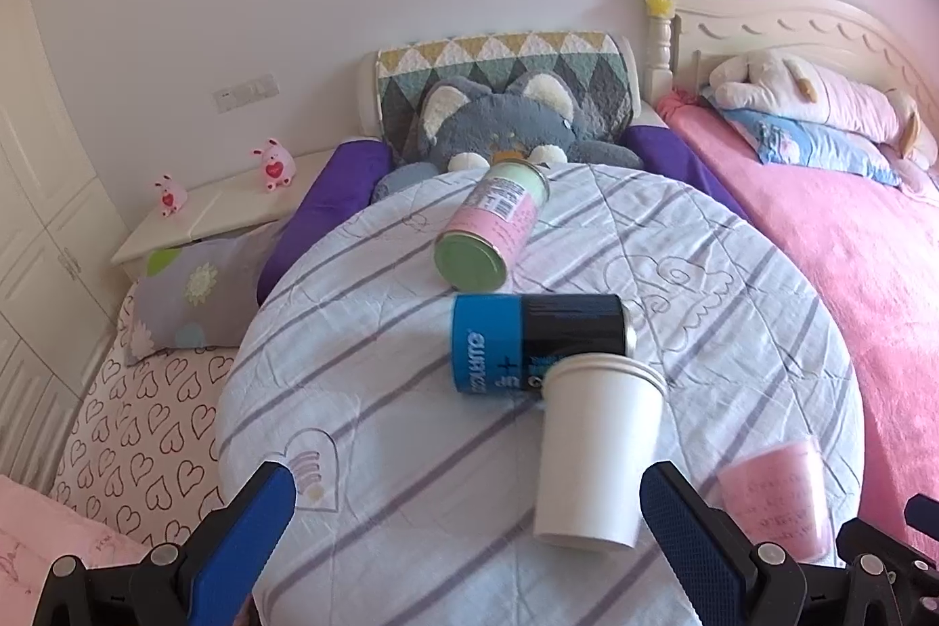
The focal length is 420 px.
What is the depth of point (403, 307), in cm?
35.3
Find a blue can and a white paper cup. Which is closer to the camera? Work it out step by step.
Blue can: at (506, 337), depth ≈ 24.6 cm
White paper cup: at (603, 402), depth ≈ 20.2 cm
Compare the depths: 20.2 < 24.6
Answer: white paper cup
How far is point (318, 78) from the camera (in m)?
1.069
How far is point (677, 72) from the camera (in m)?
0.948
